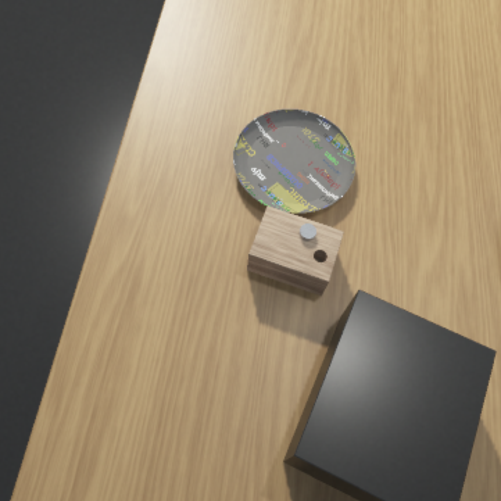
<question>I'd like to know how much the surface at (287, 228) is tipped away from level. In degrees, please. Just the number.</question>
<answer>0</answer>
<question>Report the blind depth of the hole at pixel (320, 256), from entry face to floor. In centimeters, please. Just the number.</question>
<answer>2</answer>
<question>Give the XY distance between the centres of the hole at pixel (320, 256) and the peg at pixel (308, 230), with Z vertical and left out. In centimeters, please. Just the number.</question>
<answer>3</answer>
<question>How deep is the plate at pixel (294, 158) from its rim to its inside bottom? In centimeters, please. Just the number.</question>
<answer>1</answer>
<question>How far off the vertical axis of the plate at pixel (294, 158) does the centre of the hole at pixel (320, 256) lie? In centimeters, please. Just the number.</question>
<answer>13</answer>
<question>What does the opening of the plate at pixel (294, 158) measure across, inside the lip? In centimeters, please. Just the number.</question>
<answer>14</answer>
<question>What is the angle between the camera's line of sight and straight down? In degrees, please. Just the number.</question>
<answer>24</answer>
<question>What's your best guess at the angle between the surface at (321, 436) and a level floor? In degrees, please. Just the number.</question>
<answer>0</answer>
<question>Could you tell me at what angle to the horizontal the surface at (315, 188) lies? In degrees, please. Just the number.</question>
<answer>0</answer>
